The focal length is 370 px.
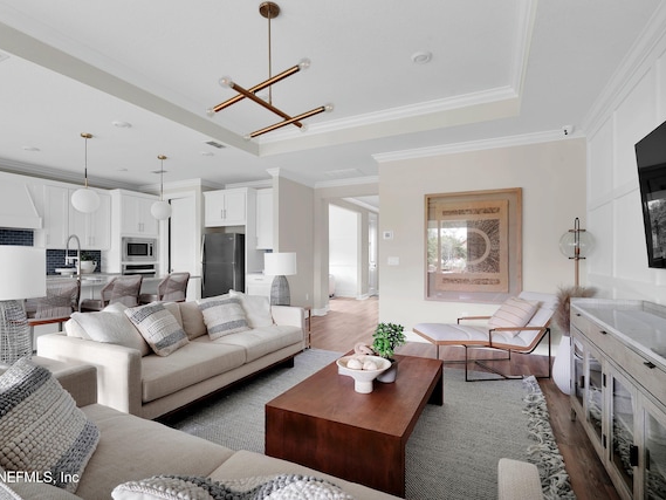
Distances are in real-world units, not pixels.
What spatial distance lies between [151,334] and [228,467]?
1.69m

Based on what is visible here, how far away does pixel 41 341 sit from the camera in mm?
2448

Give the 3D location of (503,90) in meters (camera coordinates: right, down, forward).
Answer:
(1.67, -1.56, 3.65)

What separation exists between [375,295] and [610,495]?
864 centimetres

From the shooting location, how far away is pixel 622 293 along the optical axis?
2944 mm

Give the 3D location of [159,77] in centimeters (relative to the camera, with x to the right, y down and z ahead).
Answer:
(-159, -158, 334)

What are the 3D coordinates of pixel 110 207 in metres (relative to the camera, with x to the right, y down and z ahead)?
(-3.90, -0.74, 6.36)

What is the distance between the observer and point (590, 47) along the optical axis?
252 centimetres

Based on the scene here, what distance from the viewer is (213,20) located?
8.36ft

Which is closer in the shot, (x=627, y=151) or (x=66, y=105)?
(x=627, y=151)

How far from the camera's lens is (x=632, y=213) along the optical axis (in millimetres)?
2738

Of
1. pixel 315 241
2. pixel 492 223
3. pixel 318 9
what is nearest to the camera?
pixel 318 9

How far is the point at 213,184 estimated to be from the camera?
22.4ft

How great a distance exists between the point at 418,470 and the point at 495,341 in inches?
70.5

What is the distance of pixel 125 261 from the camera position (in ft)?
20.8

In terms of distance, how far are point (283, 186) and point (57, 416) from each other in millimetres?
5045

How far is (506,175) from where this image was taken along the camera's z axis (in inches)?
176

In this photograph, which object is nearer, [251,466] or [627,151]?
[251,466]

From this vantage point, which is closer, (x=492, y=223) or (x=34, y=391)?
(x=34, y=391)

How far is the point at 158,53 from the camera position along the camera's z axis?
2931 millimetres

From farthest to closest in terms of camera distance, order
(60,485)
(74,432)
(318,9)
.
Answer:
1. (318,9)
2. (74,432)
3. (60,485)

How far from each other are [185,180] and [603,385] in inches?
259

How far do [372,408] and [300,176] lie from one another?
15.9ft
